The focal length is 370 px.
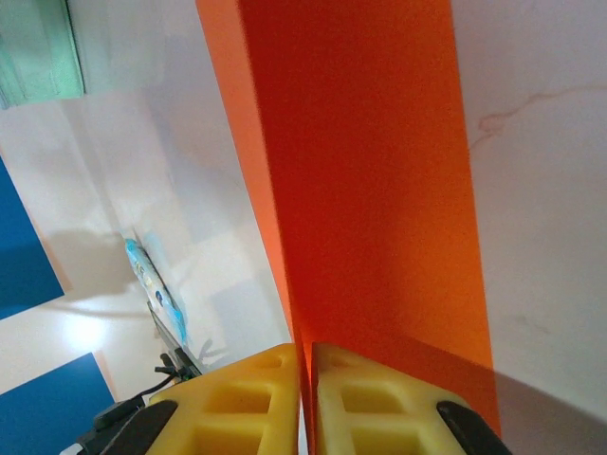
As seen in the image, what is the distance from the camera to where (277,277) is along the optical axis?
167 millimetres

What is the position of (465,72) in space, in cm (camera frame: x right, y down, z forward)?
(2.9, -2.8, 6.6)

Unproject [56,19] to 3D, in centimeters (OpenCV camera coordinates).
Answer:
(-23.2, -19.7, 34.9)

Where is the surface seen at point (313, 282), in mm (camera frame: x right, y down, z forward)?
(3, 15, 99)

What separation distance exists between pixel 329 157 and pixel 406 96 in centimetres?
2.1

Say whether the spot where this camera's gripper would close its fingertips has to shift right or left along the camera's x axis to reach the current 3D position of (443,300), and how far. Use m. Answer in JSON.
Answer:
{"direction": "right", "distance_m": 0.031}

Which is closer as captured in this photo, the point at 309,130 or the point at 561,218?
the point at 561,218

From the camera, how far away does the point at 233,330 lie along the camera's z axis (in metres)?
0.266

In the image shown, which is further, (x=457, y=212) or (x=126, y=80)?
(x=126, y=80)

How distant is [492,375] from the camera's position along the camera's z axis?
85 millimetres

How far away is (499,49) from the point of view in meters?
0.060

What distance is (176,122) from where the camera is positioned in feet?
0.680

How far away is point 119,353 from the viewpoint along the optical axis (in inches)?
29.02

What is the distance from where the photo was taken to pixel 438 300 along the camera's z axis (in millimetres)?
84

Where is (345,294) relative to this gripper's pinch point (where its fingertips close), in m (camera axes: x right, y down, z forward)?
(0.010, -0.016, 0.003)

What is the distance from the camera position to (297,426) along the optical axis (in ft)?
0.209

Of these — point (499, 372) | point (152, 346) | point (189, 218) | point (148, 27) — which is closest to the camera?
point (499, 372)

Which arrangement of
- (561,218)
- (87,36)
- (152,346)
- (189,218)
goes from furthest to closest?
1. (152,346)
2. (87,36)
3. (189,218)
4. (561,218)

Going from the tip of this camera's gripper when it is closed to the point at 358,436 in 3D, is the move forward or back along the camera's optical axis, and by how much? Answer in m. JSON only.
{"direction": "back", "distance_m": 0.035}

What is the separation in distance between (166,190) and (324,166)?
227 millimetres

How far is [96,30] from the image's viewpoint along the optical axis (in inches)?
11.48

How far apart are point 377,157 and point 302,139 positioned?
0.018 metres

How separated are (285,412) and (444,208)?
49 millimetres

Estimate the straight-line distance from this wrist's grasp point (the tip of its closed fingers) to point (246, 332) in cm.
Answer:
15.7

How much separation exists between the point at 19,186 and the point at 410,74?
734mm

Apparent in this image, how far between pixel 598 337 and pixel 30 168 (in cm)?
76.3

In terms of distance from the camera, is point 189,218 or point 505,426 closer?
point 505,426
